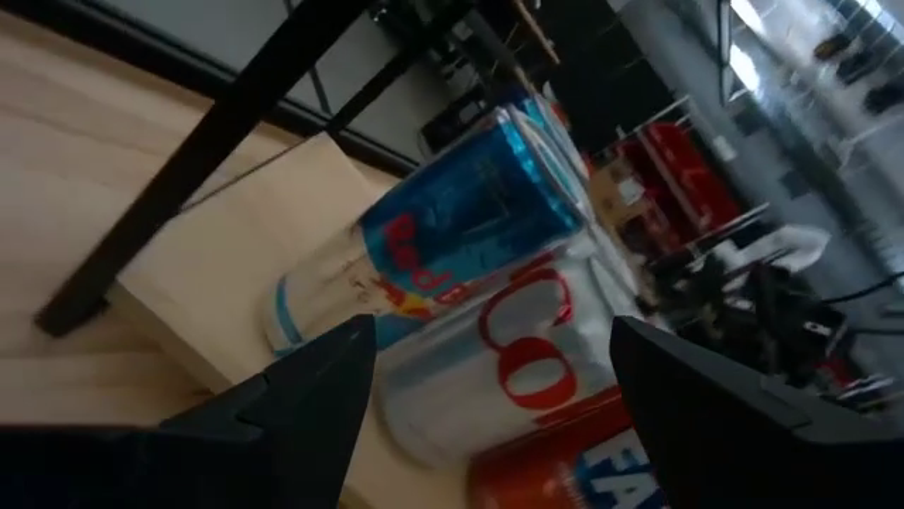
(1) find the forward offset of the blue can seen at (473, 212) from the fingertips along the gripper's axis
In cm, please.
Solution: 5.1
